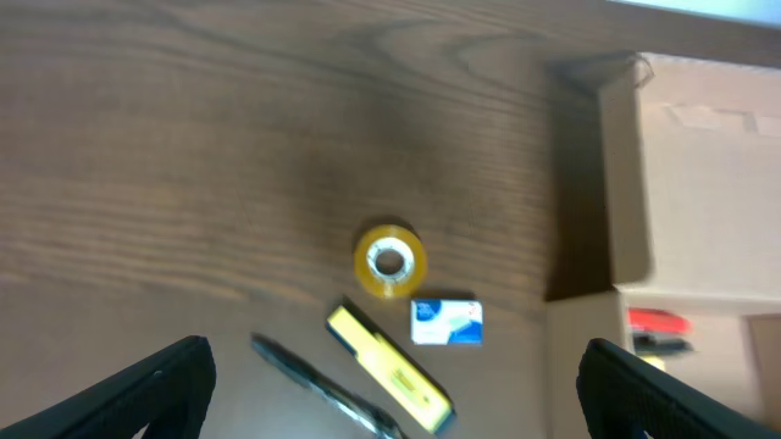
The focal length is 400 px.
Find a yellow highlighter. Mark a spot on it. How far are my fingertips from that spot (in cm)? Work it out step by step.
Where the fingertips would meet: at (390, 360), depth ≈ 9.5 cm
Yellow highlighter: at (410, 388), depth ≈ 28.8 cm
Forward = object depth - fingertip depth = 28.8 - 9.5 = 19.3 cm
Right of the fingertips ≈ 1.3 cm
Down from the fingertips ≈ 8.9 cm
Straight-line distance = √(forward² + right² + down²) = √(19.3² + 1.3² + 8.9²) = 21.3 cm
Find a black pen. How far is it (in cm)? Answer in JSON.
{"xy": [359, 409], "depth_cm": 28.7}
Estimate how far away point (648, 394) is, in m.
0.072
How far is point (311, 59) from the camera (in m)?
0.367
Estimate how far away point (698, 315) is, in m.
0.342
